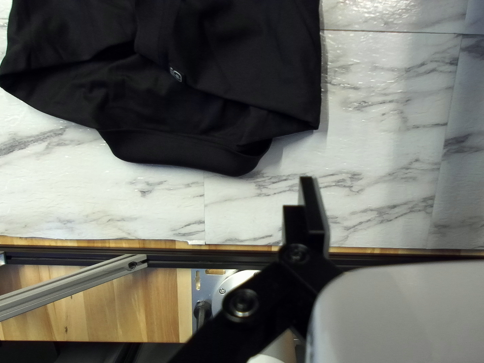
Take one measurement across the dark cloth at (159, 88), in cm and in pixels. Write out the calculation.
Real size ≈ 35.9 cm
Edge pixels: (3, 88), (320, 88)
Size in the image = 320 − 3 = 317 px
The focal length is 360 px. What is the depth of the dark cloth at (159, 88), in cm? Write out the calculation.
Distance = focal length × real size / size in the image = 360 × 35.9 / 317 = 40.8 cm
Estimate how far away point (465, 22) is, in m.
0.411
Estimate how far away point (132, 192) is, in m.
0.462
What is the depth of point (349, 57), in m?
0.420
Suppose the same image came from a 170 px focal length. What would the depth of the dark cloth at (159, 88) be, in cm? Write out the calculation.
Distance = focal length × real size / size in the image = 170 × 35.9 / 317 = 19.3 cm
